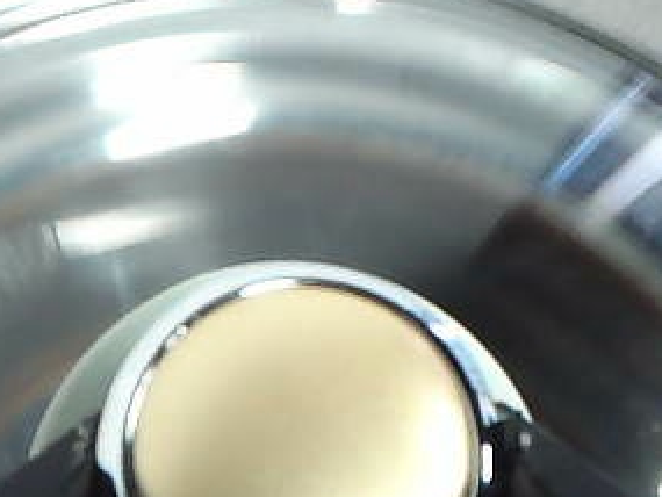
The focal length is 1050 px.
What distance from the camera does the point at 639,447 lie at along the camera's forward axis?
20.0cm

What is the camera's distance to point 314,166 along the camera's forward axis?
0.208 meters

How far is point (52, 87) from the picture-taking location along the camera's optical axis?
0.197 m

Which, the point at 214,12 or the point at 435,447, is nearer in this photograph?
the point at 435,447

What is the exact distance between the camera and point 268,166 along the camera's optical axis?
207 millimetres

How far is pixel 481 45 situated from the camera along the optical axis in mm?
203

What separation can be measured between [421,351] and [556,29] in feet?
0.366

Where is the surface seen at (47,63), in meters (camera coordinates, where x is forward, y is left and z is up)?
(0.196, 0.053, 0.035)

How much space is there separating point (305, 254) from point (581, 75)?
2.49 inches

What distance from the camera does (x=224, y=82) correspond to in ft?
0.668

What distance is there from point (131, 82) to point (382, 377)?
108 mm

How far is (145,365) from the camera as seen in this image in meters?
0.114

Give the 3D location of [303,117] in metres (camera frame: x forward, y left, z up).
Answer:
(0.206, 0.005, 0.026)

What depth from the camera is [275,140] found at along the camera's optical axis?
0.678 ft

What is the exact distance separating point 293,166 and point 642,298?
0.071 metres

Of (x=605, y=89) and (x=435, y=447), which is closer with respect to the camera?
(x=435, y=447)

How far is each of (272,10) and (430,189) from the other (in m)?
0.046

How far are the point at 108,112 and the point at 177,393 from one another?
4.01 inches

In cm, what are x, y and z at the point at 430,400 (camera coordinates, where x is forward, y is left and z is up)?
(11.2, -1.1, -1.6)

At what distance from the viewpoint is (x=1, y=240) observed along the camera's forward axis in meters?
0.199
